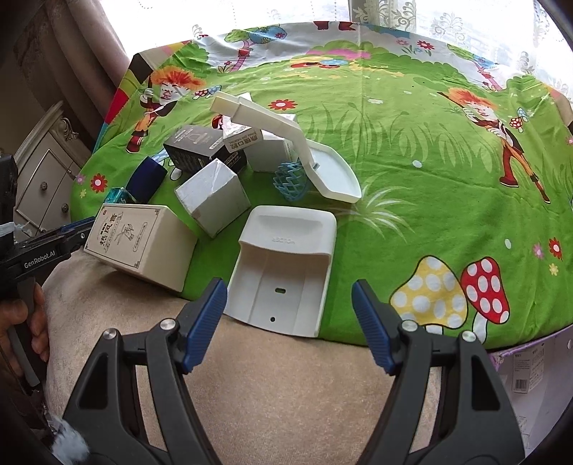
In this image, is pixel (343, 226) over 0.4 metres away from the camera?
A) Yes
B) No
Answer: B
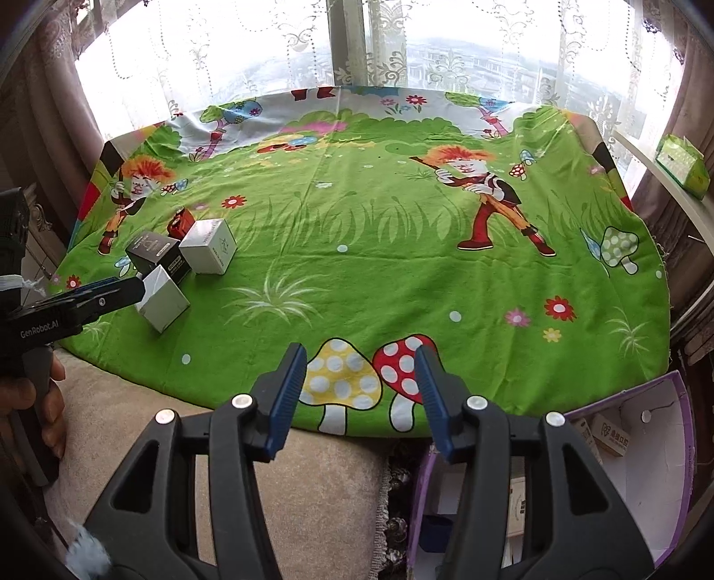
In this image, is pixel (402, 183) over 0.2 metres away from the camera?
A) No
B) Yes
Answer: B
